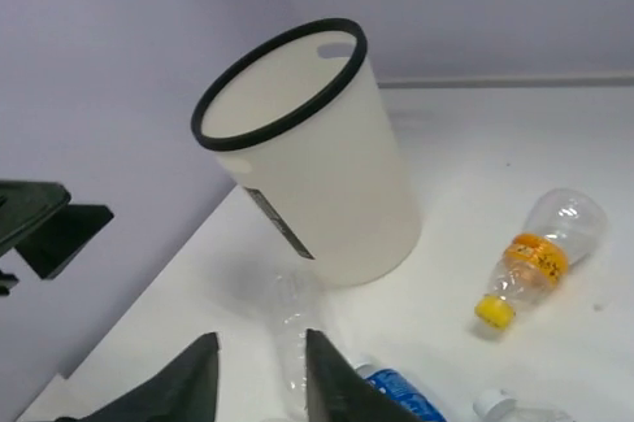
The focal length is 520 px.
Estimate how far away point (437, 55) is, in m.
0.812
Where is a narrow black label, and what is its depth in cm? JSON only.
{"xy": [255, 194], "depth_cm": 53.5}
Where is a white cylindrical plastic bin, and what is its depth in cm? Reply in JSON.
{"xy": [295, 122], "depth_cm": 44.3}
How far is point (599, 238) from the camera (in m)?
0.481
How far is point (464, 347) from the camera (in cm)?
50.2
